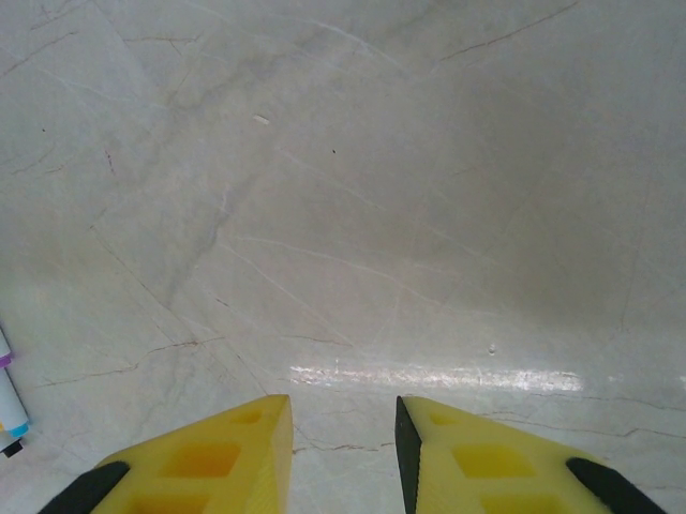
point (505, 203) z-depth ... 4.0 inches
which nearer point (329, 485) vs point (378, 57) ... point (378, 57)
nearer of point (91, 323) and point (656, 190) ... point (656, 190)
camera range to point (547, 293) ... 4.1 inches
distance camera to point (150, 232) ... 5.8 inches
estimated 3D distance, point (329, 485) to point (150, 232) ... 4.4 inches
